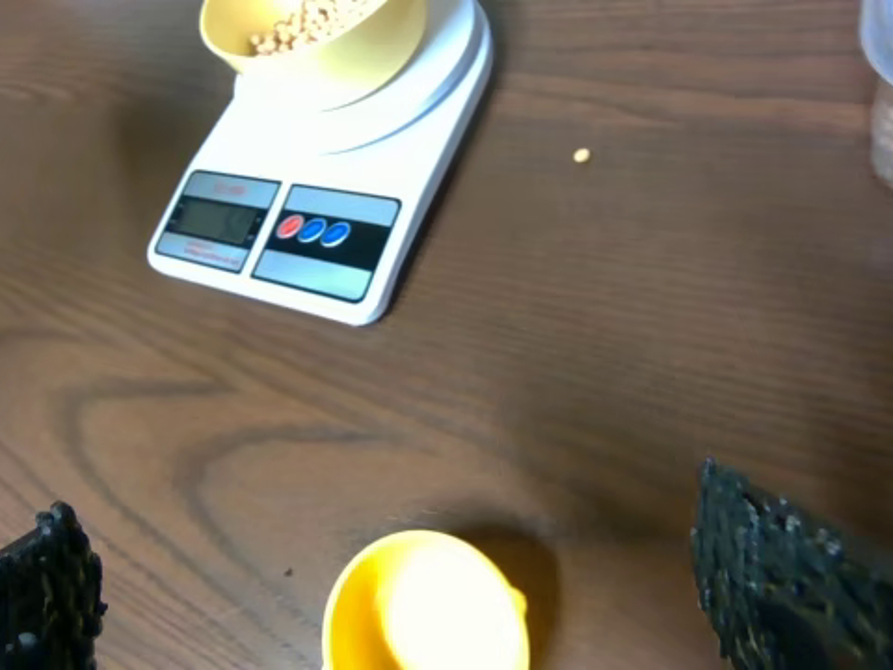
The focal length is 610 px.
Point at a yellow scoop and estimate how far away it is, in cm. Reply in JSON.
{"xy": [425, 611], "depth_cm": 20.5}
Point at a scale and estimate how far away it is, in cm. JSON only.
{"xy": [289, 226], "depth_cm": 30.5}
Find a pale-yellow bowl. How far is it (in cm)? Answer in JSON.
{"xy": [330, 73], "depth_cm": 27.8}
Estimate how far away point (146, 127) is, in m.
0.431
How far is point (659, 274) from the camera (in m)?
0.246
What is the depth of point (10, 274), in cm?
40.4
